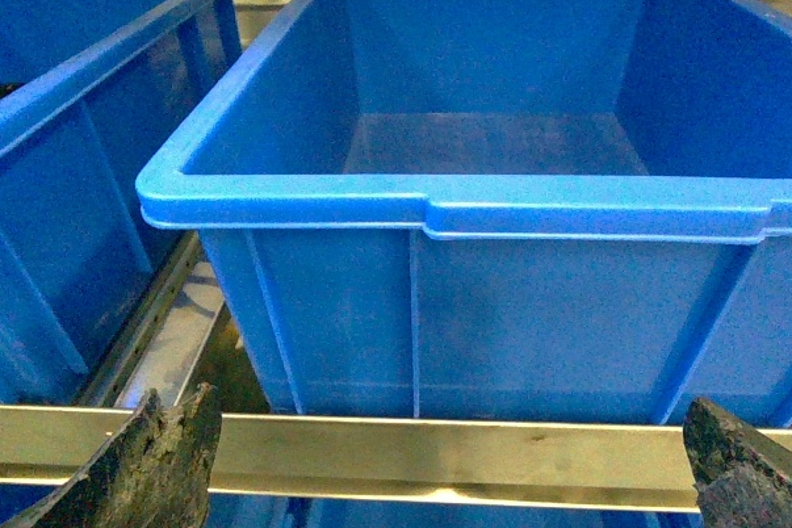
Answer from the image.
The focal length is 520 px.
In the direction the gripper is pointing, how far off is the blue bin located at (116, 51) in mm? 311
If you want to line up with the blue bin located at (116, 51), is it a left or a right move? left
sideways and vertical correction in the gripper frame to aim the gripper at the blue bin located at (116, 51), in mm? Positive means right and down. -210, -34
